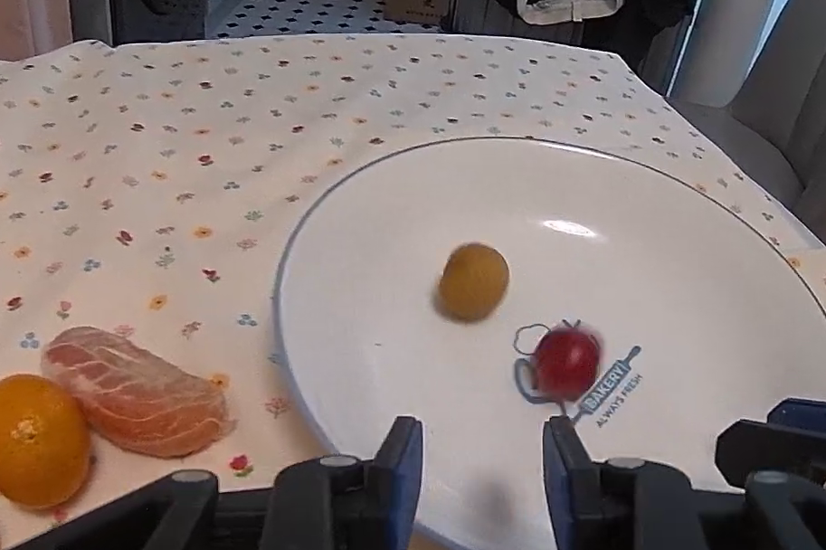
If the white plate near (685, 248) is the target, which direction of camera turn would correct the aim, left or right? Right
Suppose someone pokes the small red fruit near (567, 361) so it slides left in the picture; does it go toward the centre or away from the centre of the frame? Toward the centre
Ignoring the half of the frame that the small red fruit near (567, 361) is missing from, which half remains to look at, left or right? Right
